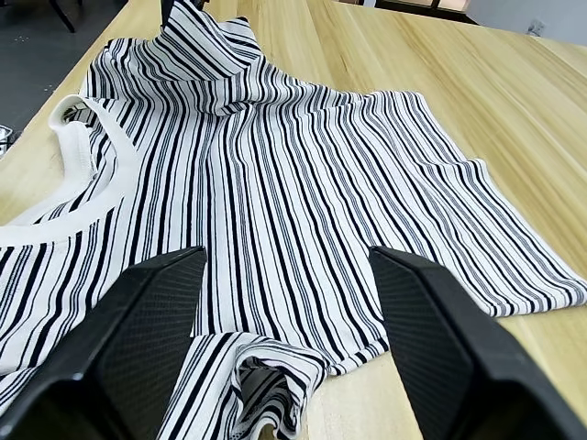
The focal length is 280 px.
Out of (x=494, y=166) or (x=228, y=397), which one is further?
(x=494, y=166)

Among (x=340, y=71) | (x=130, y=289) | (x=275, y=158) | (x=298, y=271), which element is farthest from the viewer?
(x=340, y=71)

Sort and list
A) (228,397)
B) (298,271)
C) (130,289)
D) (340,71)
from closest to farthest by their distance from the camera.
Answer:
1. (130,289)
2. (228,397)
3. (298,271)
4. (340,71)

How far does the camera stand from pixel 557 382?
0.174m

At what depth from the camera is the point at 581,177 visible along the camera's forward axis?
32.8 cm

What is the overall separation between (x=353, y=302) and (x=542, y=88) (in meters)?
0.577

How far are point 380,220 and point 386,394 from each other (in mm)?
133

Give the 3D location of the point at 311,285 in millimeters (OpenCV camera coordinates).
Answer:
(12, 34, 191)

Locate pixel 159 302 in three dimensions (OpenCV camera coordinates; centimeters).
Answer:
(-3.4, 1.7, 7.1)

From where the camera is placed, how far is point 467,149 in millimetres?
325

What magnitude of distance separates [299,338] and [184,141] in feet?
0.688

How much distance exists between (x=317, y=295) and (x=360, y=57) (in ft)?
1.406

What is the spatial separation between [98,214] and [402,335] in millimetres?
215

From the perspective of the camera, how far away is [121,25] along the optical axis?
1.310 feet

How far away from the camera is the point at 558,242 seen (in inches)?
9.92

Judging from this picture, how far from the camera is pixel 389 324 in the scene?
8.8 cm

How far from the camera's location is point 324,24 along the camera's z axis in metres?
0.515

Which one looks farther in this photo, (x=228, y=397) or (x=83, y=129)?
(x=83, y=129)

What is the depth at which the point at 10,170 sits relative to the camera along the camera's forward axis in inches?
8.47

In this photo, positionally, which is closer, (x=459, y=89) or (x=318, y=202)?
(x=318, y=202)

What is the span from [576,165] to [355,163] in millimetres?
298

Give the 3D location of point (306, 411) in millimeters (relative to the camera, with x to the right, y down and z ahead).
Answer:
(7, 93, 149)

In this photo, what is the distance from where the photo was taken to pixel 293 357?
143 mm
